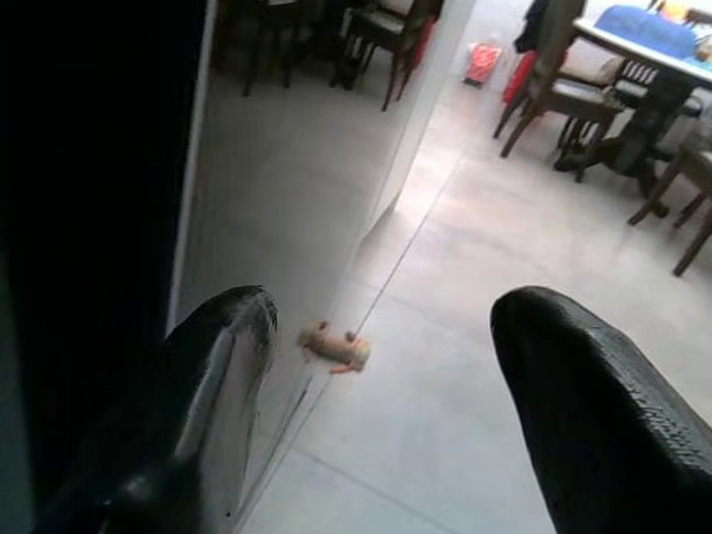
Along the viewing direction, how far away is the spot at pixel 607,340? Reply in plain English. The estimated depth of the spot at pixel 607,340 from the camera is 74 millimeters.
What is the depth value of the spot at pixel 554,499? Reply in plain English. The distance from the camera to the spot at pixel 554,499 is 78 millimeters.
How far off is the spot at pixel 247,365 from whoever took this picture? Reply in plain English. In this image, the depth of the spot at pixel 247,365 is roughly 80 millimeters.
I'd like to know the distance between the spot at pixel 607,340 and the spot at pixel 247,383. Reply in plain English. The real-world distance between the spot at pixel 607,340 and the spot at pixel 247,383 is approximately 53 millimeters.
how much deeper in the frame is the spot at pixel 267,466 than the spot at pixel 247,383
Reply in plain English. Measured from the camera, the spot at pixel 267,466 sits behind the spot at pixel 247,383 by 821 millimeters.
Could you estimate how far the spot at pixel 348,375 is from the camera? Reply in plain English. The picture puts the spot at pixel 348,375 at a depth of 1080 millimeters.
